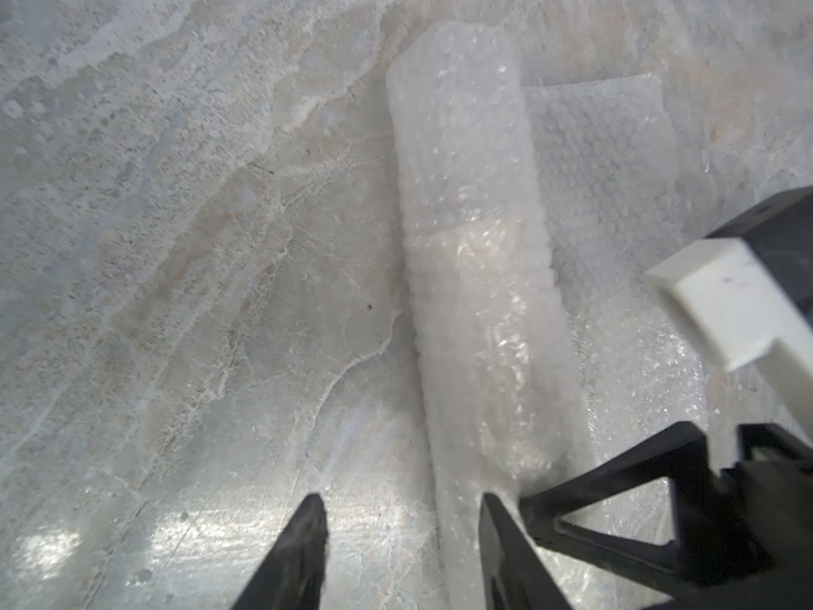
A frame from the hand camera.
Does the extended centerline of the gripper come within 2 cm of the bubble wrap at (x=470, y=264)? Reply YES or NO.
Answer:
NO.
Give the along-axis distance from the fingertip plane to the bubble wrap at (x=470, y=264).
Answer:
104 mm.
